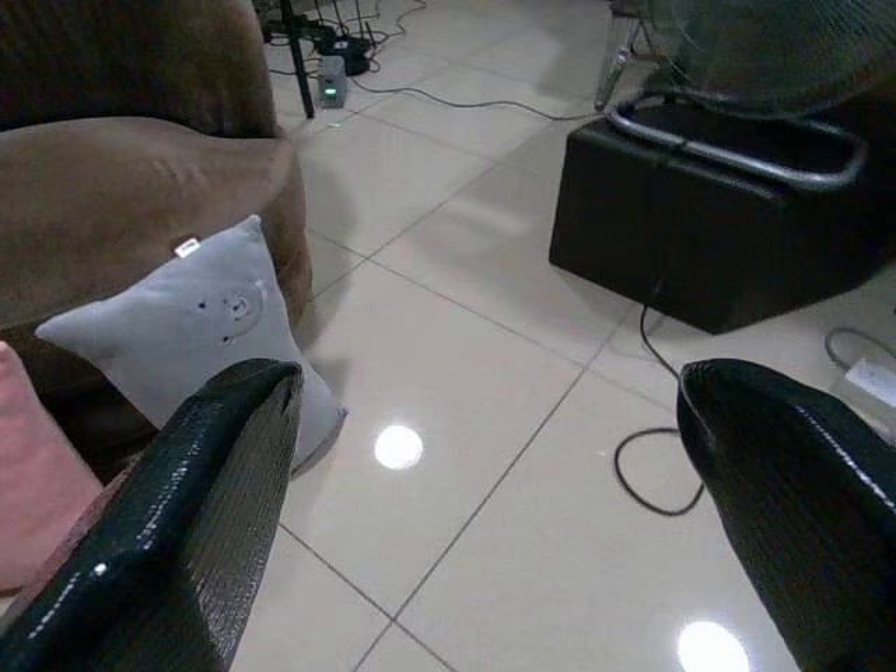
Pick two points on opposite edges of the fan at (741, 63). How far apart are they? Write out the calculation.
True size ≈ 33.4 cm
Edges: (651, 37), (853, 96)
Apparent size = √((853 - 651)² + (96 - 37)²) = 210 px
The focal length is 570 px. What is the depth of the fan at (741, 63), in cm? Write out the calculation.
Depth = focal length · true size / apparent size = 570 · 33.4 / 210 = 90.7 cm
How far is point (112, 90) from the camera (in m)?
0.999
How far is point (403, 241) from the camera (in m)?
1.331
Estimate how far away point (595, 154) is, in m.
1.048
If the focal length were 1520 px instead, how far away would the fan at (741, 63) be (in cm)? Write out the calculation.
Depth = focal length · true size / apparent size = 1520 · 33.4 / 210 = 241.8 cm
